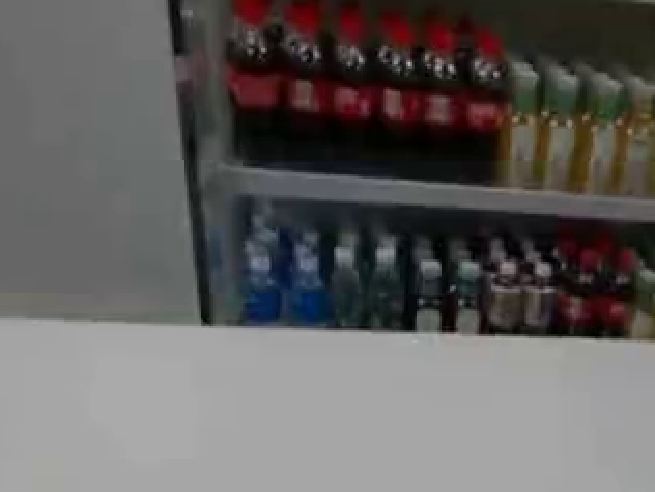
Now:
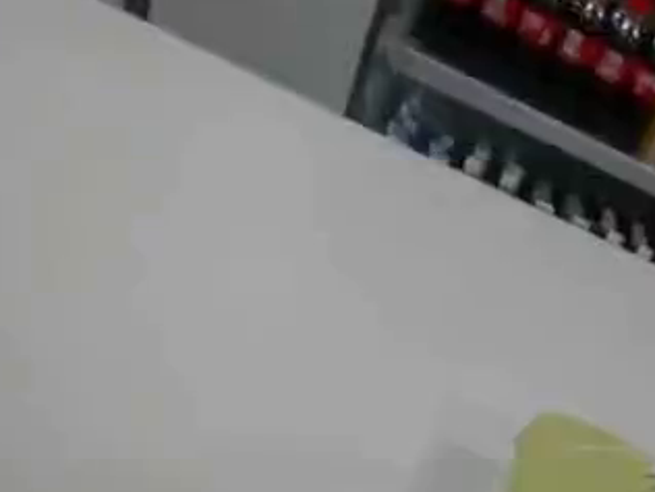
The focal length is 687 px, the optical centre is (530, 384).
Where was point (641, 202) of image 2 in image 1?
[520, 223]
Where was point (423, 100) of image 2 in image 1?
[274, 206]
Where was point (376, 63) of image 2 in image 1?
[208, 194]
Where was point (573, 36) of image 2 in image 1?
[390, 96]
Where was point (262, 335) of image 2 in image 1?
out of view
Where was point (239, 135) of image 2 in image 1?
[52, 415]
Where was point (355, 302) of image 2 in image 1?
out of view
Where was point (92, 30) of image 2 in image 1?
out of view
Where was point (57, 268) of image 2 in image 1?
out of view
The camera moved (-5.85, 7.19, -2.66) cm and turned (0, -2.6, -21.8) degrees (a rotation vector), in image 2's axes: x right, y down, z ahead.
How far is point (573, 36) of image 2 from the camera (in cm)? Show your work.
Same point in image 1: (390, 96)
Lens distortion: small
Without the rotation = (390, 96) rotated by (0, 2.6, 21.8) degrees = (537, 72)
Shift in x = 537 − 573 = -36 px
Pixels from centre = 537 − 530 = 7 px
Depth = (focal length × move right − pixels from centre × move ahead) / shift = (687 × (-5.85) − 7 × (-2.66)) / (-36) = (-4018.95 − (-18.62)) / (-36) = -4000.33 / (-36) = 111.1 cm
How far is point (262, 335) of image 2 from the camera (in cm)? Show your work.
Same point in image 1: out of view, so can't triangulate
Depth by eye ≈ 27.6 cm
